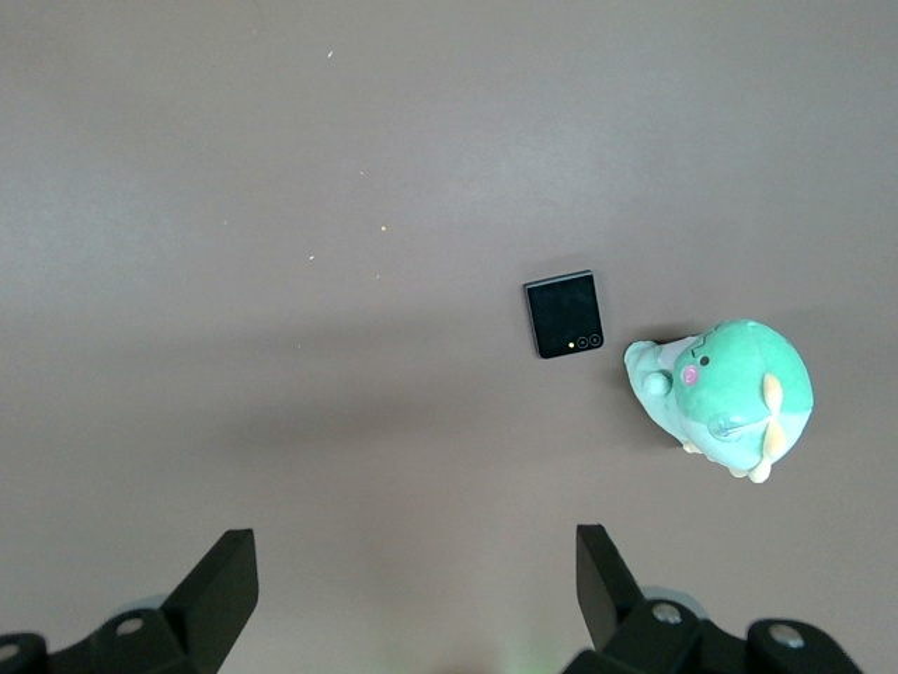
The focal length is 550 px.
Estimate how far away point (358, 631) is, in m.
0.662
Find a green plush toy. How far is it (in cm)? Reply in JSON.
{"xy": [730, 395], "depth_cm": 42.6}
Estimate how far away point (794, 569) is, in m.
0.631
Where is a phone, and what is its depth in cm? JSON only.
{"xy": [564, 316], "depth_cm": 57.3}
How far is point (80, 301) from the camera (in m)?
0.591
